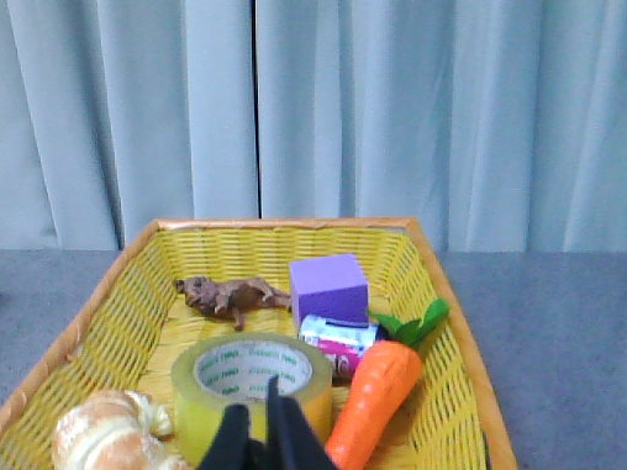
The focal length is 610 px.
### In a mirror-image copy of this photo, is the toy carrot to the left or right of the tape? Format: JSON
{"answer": "left"}

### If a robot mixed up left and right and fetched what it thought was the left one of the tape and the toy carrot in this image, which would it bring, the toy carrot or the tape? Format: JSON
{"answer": "the toy carrot"}

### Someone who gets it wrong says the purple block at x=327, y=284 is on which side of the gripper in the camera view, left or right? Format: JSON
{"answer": "left"}

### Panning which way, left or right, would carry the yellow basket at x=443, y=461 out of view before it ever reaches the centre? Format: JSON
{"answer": "left"}

